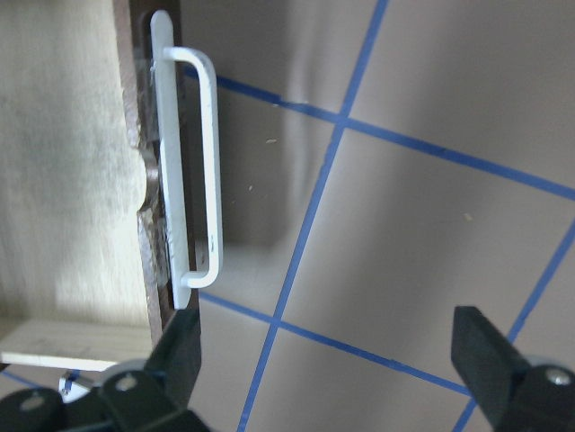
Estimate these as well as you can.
- Give me the range from the camera to the point at (496, 112). Use cm.
- 36.7 cm
- Could you estimate how far the point at (244, 418) is from the camera? Use cm.
- 53.6 cm
- Which of the two, the point at (521, 364) or the point at (237, 370), is further from the camera?
- the point at (237, 370)
- What's the spatial distance between the point at (365, 85) and the point at (521, 364)? Use cm.
- 31.6 cm
- Depth estimate for the point at (326, 231), please. Use cm.
- 43.5 cm
